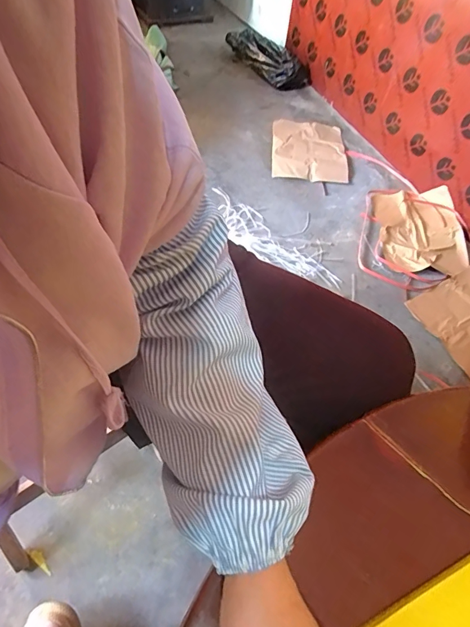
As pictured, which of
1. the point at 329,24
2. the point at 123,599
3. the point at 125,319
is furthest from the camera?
the point at 329,24

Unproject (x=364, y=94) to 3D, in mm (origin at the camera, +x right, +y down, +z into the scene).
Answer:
(490, -826, 1539)

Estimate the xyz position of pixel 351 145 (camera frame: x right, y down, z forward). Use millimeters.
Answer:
(456, -655, 1590)

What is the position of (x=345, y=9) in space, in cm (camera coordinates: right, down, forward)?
(40.1, -110.8, 148.6)

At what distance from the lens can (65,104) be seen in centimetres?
15.9

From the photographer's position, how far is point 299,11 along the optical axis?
1712 mm

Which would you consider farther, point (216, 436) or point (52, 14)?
point (216, 436)

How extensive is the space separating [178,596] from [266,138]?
144.5 centimetres

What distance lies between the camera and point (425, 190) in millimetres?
1410

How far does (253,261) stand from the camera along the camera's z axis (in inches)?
18.96

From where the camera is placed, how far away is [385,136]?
152.8 cm

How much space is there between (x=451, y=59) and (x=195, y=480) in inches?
55.93

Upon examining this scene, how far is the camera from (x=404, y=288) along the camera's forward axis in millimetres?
1197

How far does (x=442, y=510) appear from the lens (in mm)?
370

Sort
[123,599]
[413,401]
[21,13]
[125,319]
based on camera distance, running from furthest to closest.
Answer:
[123,599], [413,401], [125,319], [21,13]

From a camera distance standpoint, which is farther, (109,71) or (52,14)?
(109,71)

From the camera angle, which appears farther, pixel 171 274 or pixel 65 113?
pixel 171 274

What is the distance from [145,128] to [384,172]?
1.476m

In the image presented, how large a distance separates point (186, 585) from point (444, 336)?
0.873 metres

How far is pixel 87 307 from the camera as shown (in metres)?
0.216

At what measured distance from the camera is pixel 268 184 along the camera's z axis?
145.7 centimetres

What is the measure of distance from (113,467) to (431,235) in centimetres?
117.4

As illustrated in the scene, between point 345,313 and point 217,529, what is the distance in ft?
0.890
